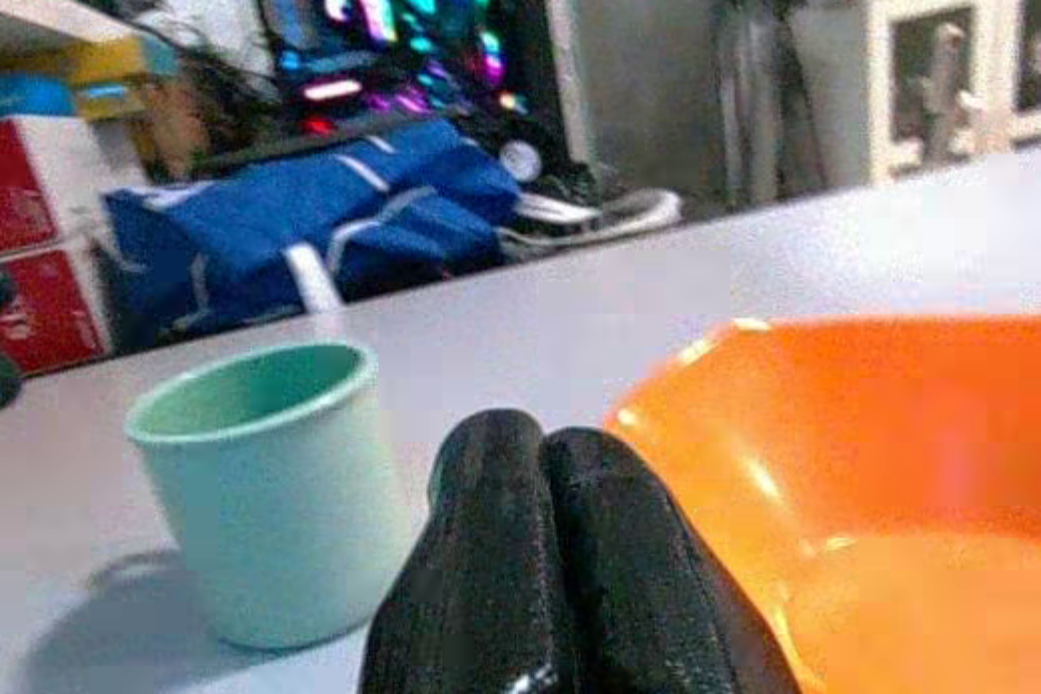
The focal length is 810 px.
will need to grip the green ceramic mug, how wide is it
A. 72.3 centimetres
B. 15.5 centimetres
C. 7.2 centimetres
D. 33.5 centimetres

C. 7.2 centimetres

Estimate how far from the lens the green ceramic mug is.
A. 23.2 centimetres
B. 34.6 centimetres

A. 23.2 centimetres

